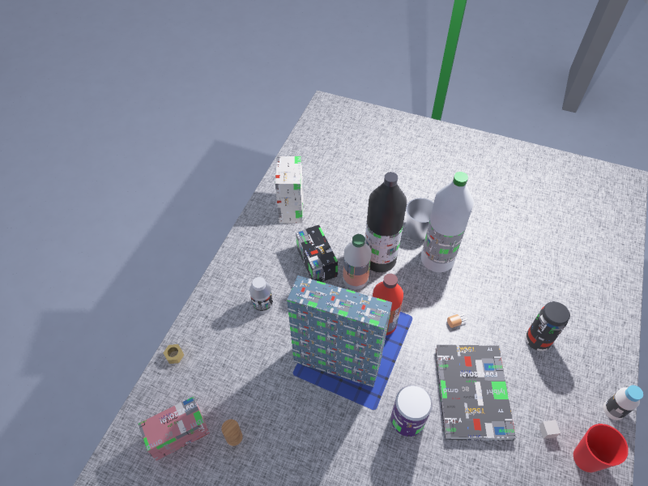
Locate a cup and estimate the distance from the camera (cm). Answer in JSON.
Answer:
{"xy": [420, 214], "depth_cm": 147.6}

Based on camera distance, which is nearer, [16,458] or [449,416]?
[449,416]

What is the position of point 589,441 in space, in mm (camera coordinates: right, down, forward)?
(550, 412, 1135)

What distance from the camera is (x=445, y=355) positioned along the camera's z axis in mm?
1255

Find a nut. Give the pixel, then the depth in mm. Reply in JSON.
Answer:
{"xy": [172, 349], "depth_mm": 1276}

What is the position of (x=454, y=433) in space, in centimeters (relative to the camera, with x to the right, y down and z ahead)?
(27.5, 40.0, 114.9)

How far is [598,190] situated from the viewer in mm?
1579

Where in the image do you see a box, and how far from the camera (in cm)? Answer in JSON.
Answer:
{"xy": [173, 428], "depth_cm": 110.6}

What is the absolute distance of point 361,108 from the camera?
179.7cm

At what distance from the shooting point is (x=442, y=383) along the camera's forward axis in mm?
1215

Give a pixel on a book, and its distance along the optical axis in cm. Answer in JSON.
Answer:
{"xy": [474, 393], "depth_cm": 120.1}

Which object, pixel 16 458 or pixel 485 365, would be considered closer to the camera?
pixel 485 365

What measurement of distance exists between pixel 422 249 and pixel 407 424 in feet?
1.57

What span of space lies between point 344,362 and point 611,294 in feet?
2.35

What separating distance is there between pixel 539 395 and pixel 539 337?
0.13 metres

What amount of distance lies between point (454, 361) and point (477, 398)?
94mm

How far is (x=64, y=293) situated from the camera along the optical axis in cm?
239.4

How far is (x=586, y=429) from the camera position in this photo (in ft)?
3.85

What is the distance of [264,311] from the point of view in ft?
4.38

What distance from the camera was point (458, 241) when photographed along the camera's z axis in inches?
51.95

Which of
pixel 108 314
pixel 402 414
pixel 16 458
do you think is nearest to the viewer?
pixel 402 414
